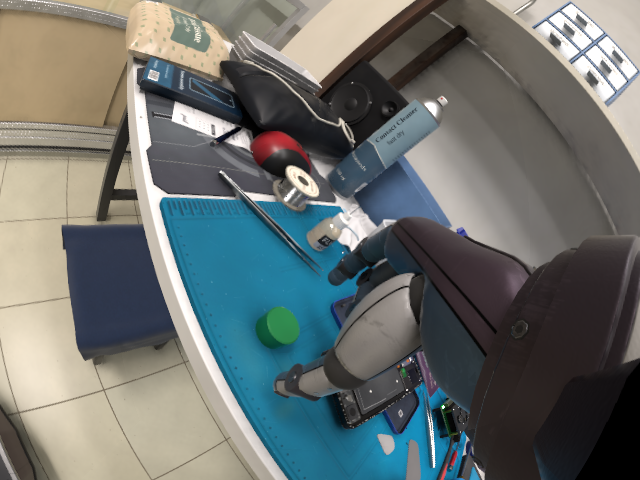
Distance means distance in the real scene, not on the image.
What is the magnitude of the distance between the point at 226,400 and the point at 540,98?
0.84 m

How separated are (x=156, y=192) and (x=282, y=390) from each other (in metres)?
0.18

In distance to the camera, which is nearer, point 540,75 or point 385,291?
point 385,291

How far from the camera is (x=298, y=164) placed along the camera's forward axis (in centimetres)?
34.1

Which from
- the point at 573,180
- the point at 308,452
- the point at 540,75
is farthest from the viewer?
the point at 573,180

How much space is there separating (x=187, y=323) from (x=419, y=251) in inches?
5.85

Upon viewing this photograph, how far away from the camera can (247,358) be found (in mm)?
168

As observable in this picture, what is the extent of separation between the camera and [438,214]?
57.1 centimetres

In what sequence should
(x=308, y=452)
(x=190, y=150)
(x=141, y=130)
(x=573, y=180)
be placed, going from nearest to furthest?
(x=308, y=452), (x=141, y=130), (x=190, y=150), (x=573, y=180)

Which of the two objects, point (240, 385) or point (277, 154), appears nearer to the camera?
point (240, 385)

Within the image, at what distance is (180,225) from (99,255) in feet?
1.50

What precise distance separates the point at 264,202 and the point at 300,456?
242 millimetres

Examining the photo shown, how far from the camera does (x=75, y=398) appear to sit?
1.394ft

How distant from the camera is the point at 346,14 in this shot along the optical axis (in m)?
0.54

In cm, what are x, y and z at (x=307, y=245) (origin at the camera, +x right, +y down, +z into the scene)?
(-1.4, 0.6, 29.8)

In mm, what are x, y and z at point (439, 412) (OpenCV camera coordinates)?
(172, 248, 302)

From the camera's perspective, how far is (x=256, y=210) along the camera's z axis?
25.7 centimetres

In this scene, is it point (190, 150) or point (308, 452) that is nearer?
point (308, 452)

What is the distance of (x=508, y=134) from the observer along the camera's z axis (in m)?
0.57

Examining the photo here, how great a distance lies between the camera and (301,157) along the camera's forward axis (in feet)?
1.12

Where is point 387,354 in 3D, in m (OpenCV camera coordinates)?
(0.020, 0.035, 0.074)

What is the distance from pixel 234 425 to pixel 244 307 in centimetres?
8.8

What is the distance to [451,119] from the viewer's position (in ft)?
2.14
